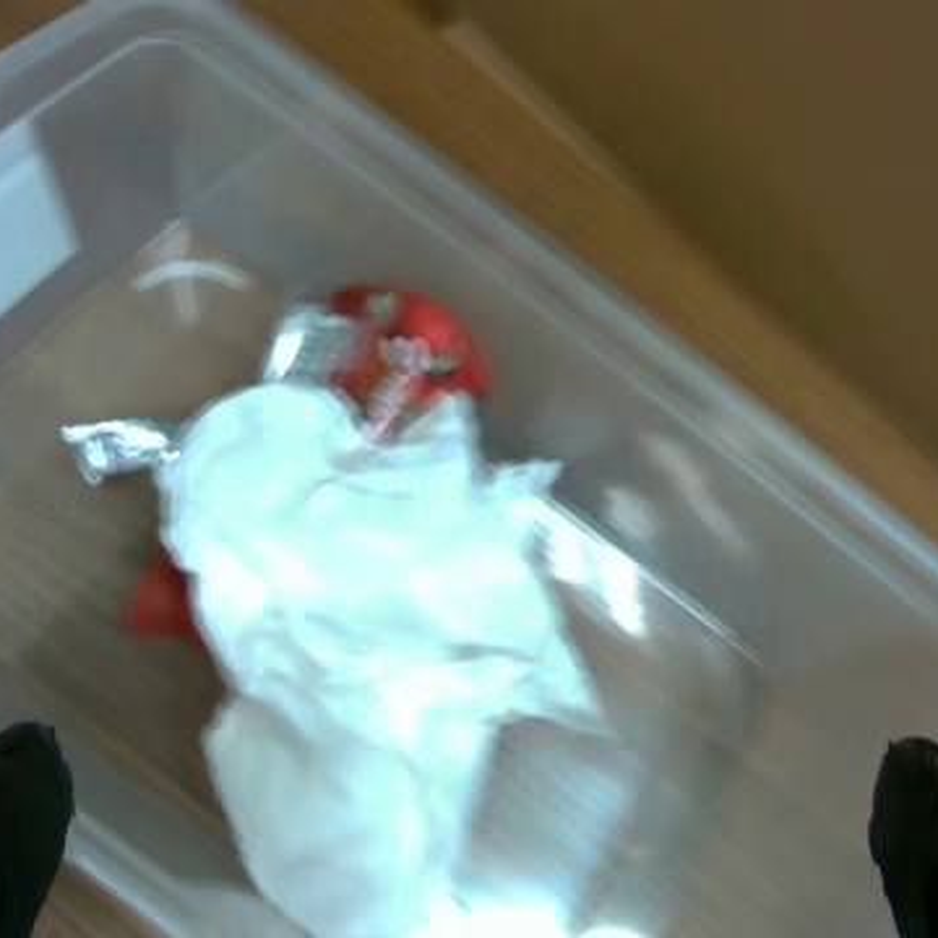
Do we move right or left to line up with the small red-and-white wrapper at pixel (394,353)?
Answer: left
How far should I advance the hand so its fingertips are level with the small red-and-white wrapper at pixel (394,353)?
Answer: About 190 mm.
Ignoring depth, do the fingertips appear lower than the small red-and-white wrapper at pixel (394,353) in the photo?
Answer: Yes.
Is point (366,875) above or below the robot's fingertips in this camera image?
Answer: Below.
